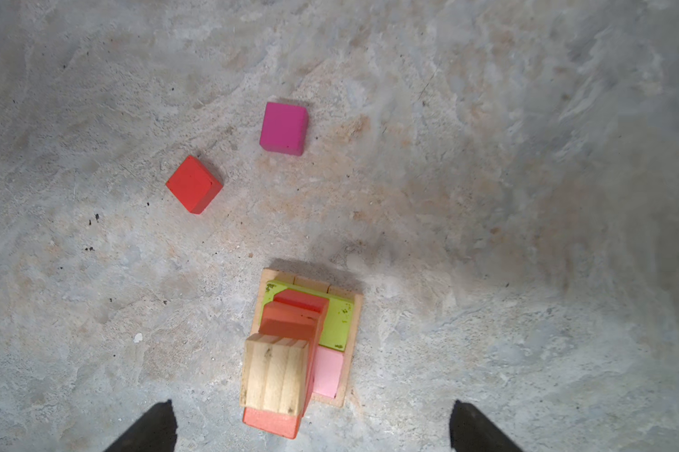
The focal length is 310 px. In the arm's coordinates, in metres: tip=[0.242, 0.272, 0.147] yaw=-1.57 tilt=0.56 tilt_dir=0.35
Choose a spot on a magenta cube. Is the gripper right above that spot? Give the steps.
Magenta cube: pixel (285, 123)
Going straight down, the gripper lands at: (341, 338)
Error right in the picture: about -0.041 m
Error up in the picture: about 0.140 m
Picture right, in the arm's axes = (cos(yaw), sin(yaw)) = (cos(-1.57), sin(-1.57)) = (0.001, -1.000)
Picture up, in the arm's axes = (-sin(yaw), cos(yaw)) = (1.000, 0.001)
Move = error right * picture right + error up * picture up = -0.041 * (0.001, -1.000) + 0.140 * (1.000, 0.001) = (0.140, 0.041) m
Target = tip + move = (0.242, 0.272) + (0.140, 0.041) = (0.382, 0.313) m
Length of the move = sqrt(0.140^2 + 0.041^2) = 0.146 m
Lined up (within 0.02 m)? 0.146 >= 0.02, so no
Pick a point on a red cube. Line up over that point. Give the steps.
Red cube: pixel (191, 184)
Going straight down, the gripper lands at: (341, 338)
Error right in the picture: about -0.115 m
Error up in the picture: about 0.102 m
Picture right, in the arm's axes = (cos(yaw), sin(yaw)) = (cos(-1.57), sin(-1.57)) = (0.001, -1.000)
Picture up, in the arm's axes = (-sin(yaw), cos(yaw)) = (1.000, 0.001)
Move = error right * picture right + error up * picture up = -0.115 * (0.001, -1.000) + 0.102 * (1.000, 0.001) = (0.102, 0.115) m
Target = tip + move = (0.242, 0.272) + (0.102, 0.115) = (0.344, 0.387) m
Length of the move = sqrt(0.102^2 + 0.115^2) = 0.154 m
Already lined up (within 0.02 m)? 0.154 >= 0.02, so no
